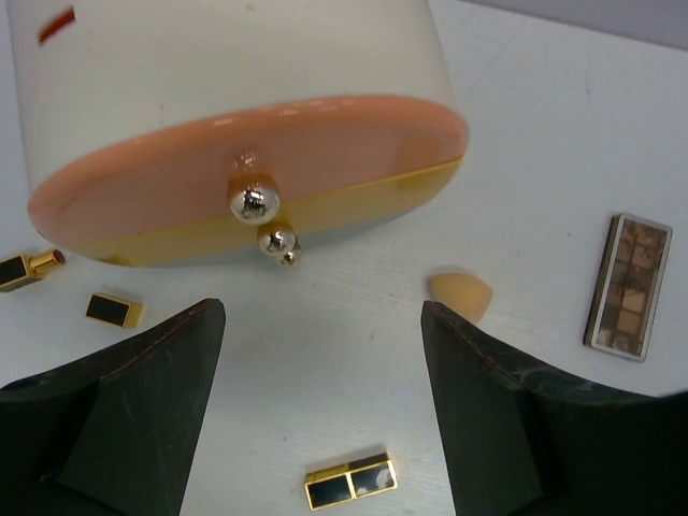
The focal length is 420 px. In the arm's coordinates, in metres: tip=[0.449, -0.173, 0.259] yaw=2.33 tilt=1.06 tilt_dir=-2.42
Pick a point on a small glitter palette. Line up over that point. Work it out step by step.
Small glitter palette: at (634, 262)
Spot straight below the gripper: (317, 326)
Gap right in the image: about 0.293 m
Gap up in the image: about 0.058 m
Image right, in the arm's axes = (cos(yaw), sin(yaw)) = (cos(2.33), sin(2.33)) = (-0.688, 0.725)
Image up, in the arm's axes = (-sin(yaw), cos(yaw)) = (-0.725, -0.688)
Move = gap right * image right + gap up * image up = 0.293 * (-0.688, 0.725) + 0.058 * (-0.725, -0.688) = (-0.244, 0.173) m
Goal = tip + move = (0.449, -0.173) + (-0.244, 0.173) = (0.205, 0.000) m
Distance to move = sqrt((-0.244)^2 + 0.173^2) = 0.299 m
Lined up already (within 0.02 m)? 0.299 >= 0.02, so no
